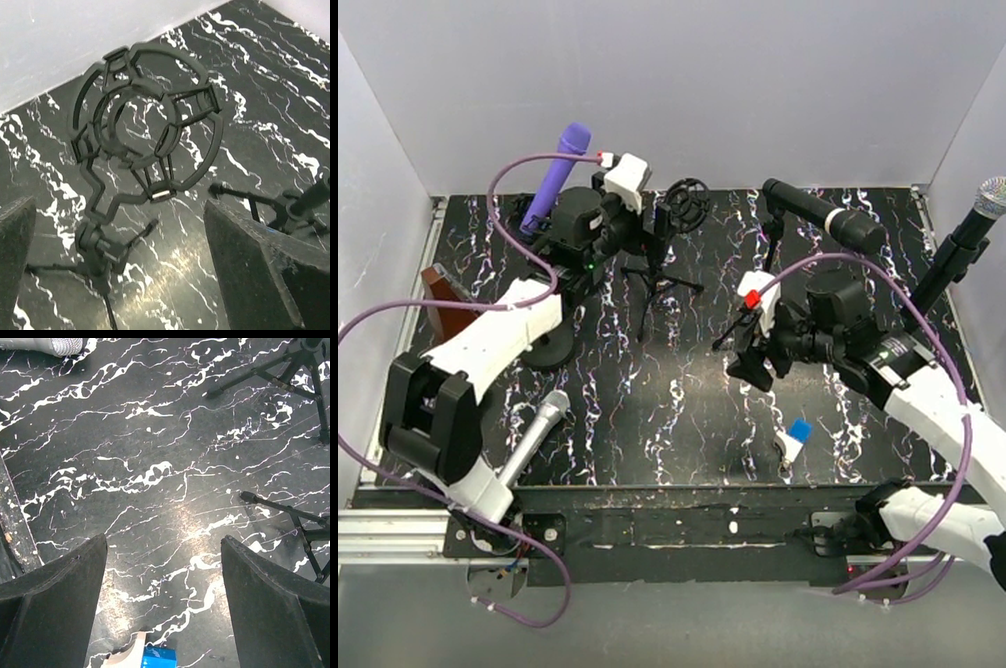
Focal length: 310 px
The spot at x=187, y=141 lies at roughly 492 mm from the camera.
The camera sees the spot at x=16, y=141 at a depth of 453 mm.
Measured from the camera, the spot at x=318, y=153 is 510 mm away.
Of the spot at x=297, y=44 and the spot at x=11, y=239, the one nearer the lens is the spot at x=11, y=239.
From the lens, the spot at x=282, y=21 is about 674 mm away.
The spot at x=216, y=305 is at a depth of 376 mm.
